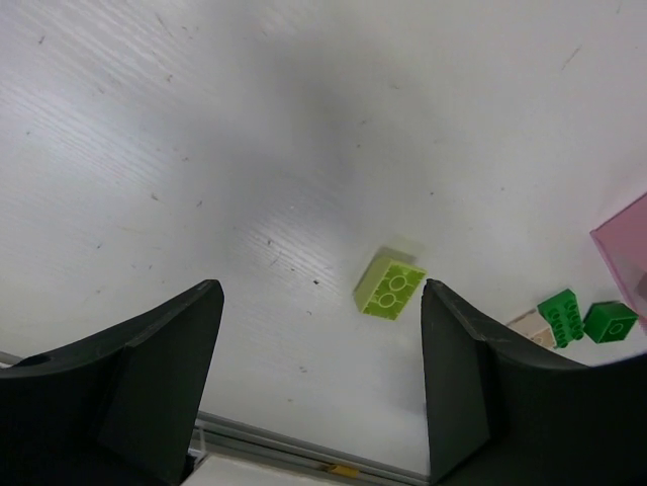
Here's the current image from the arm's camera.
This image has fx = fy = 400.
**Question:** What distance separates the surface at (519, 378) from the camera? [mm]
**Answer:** 64mm

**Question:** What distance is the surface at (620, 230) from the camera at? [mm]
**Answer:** 306mm

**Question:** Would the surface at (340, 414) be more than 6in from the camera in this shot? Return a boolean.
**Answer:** true

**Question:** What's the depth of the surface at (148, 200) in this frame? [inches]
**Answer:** 9.2in

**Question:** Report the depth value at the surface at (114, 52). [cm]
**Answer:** 19.2cm

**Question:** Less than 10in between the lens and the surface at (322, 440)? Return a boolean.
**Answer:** false

